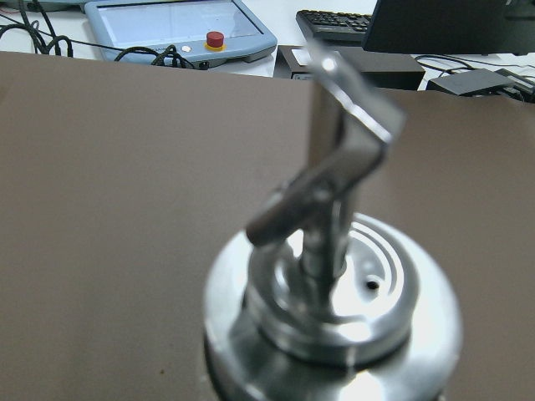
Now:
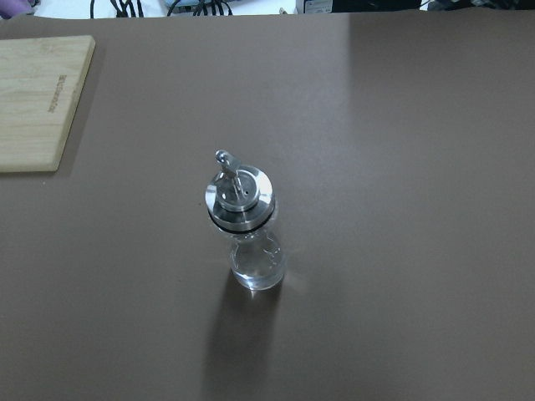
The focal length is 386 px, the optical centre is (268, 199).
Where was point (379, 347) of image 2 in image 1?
out of view
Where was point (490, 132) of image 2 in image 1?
out of view
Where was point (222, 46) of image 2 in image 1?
[196, 105]
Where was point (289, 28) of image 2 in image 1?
[289, 94]
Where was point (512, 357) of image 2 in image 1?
out of view
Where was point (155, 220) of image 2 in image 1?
out of view
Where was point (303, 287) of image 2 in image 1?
out of view
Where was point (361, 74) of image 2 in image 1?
[398, 158]
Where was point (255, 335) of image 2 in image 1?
out of view
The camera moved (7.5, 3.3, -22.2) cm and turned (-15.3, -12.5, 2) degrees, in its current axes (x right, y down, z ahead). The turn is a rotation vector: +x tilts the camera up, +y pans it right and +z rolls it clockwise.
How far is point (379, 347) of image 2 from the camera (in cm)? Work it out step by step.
Match in image 1: out of view, so can't triangulate
Estimated depth ≈ 38.4 cm
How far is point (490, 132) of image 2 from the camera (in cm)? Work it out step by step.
Match in image 1: out of view, so can't triangulate
Estimated depth ≈ 49.3 cm
